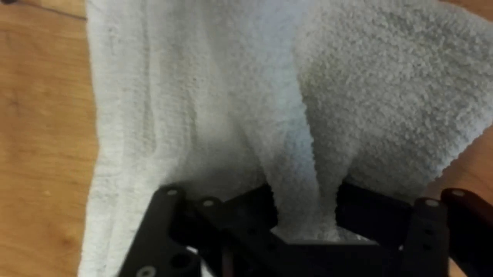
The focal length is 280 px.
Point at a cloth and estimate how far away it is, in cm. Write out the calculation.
Pixel: (300, 94)
Endpoints: (98, 138), (474, 138)
Apparent size = 474 - 98 = 376 px
Real size ≈ 16.5 cm
Distance = focal length × real size / apparent size = 280 × 16.5 / 376 = 12.3 cm
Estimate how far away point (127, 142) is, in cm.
13.1
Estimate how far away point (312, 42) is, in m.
0.12
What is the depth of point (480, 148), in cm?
14.0
